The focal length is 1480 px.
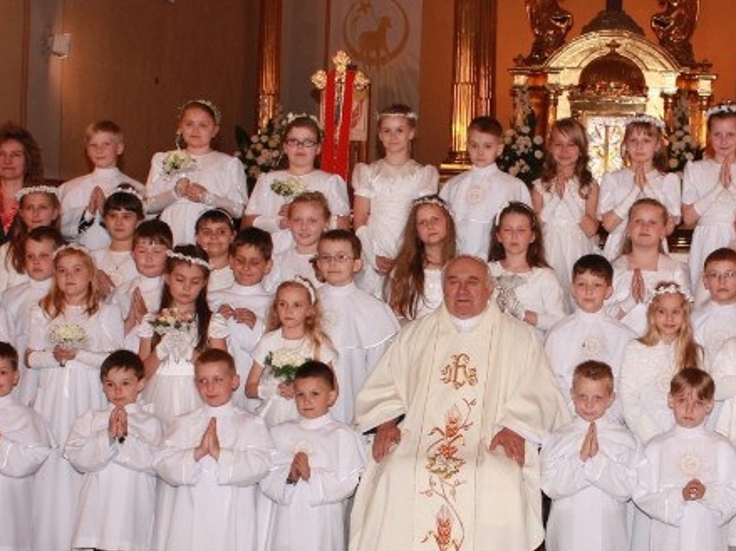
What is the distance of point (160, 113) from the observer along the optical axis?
17.2 meters

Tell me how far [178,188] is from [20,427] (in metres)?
1.78

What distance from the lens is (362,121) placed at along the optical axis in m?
10.9

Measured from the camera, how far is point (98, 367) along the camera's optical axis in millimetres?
7441

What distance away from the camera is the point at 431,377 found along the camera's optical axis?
649cm

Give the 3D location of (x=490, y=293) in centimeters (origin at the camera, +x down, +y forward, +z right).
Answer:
(8, 656, 54)

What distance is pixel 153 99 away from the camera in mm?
16961

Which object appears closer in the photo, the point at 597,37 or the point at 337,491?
the point at 337,491

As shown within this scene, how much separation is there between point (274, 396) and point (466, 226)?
186 centimetres

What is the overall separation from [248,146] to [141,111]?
1.43 metres

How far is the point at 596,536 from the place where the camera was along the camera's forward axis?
650 centimetres

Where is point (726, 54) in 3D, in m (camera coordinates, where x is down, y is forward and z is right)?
(-2.94, 19.41, 4.75)

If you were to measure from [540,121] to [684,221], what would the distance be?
920 centimetres

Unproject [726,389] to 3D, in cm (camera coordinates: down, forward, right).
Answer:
(53, 682, 168)

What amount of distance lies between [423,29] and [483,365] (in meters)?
13.7

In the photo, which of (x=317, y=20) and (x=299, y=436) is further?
(x=317, y=20)

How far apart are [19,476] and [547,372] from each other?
2.52 m

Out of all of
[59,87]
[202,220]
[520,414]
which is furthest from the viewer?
[59,87]

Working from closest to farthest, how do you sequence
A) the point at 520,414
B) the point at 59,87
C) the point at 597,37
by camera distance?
the point at 520,414 < the point at 59,87 < the point at 597,37

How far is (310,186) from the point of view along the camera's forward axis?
27.4ft

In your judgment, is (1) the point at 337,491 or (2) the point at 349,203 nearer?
(1) the point at 337,491

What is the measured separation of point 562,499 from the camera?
6.57 m

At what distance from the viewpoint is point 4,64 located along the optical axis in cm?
1359
